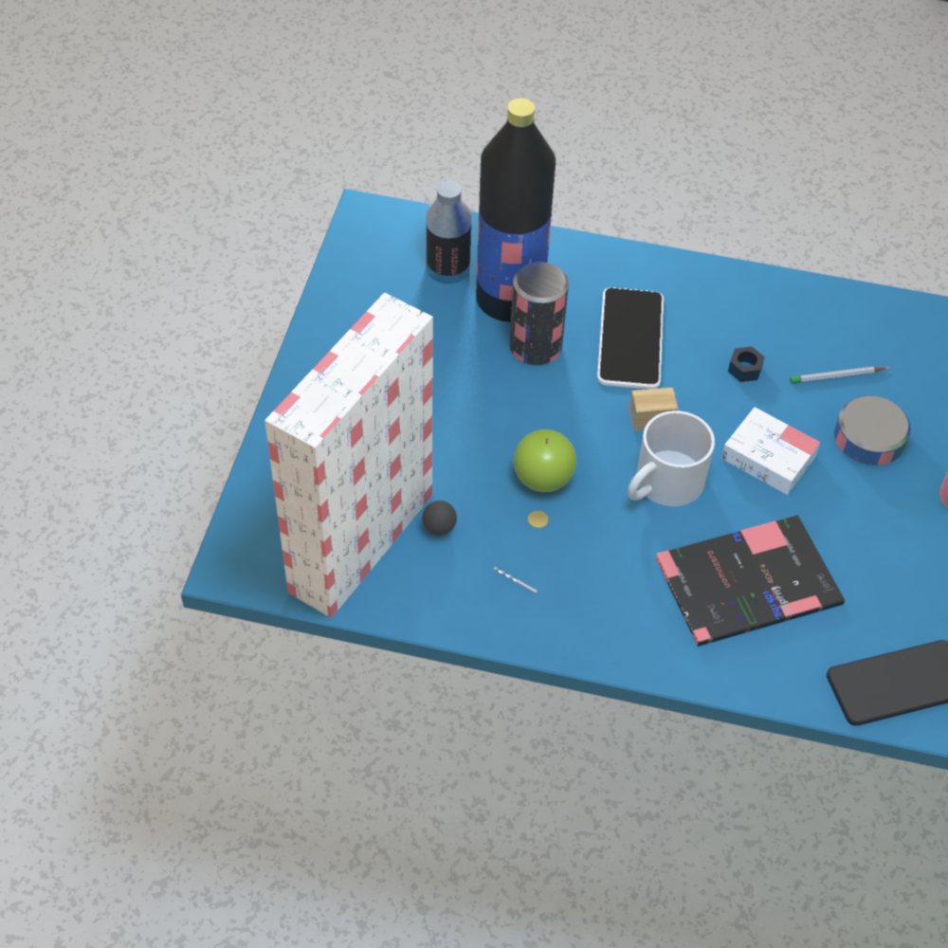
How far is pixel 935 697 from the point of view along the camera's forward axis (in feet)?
5.532

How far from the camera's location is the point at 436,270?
2025 mm

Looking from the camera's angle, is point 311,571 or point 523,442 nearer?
point 311,571

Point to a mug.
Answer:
[674,448]

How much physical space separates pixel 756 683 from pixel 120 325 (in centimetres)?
171.3

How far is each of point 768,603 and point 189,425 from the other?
4.674 ft

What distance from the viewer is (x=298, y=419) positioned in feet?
4.947

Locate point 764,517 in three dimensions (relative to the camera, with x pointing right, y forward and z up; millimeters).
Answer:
(336, 1831, -50)

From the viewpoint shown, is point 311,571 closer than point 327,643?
Yes

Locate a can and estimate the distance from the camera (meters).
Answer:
(538, 313), 1.878 meters

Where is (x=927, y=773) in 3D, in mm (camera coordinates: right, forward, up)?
(715, 2495, -472)

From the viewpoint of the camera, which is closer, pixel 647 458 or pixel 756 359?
pixel 647 458

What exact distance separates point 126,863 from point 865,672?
1.218m

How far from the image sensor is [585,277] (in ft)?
6.730

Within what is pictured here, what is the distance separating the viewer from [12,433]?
2854 millimetres

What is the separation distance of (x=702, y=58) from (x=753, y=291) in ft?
5.375

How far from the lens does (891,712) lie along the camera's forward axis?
1.674m

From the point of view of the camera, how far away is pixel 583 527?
181.7cm

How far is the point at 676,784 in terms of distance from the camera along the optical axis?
2.473 m
